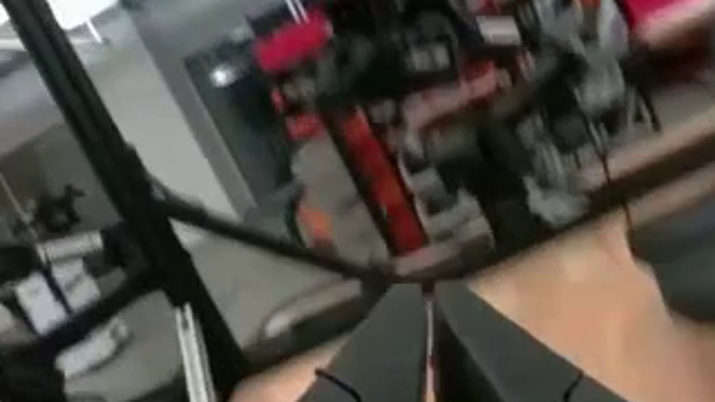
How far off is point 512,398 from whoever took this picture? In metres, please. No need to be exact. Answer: 0.07 metres
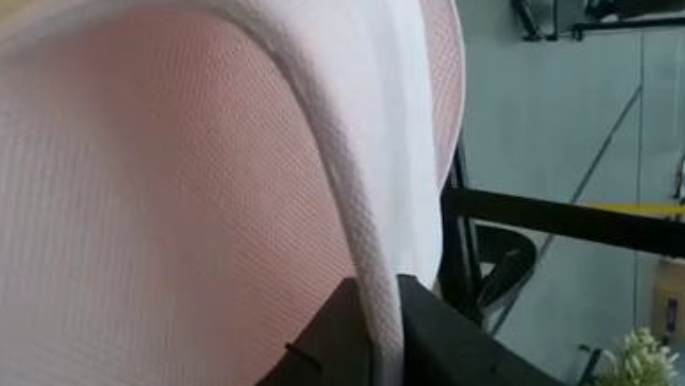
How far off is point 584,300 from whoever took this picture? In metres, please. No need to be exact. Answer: 3.61 metres
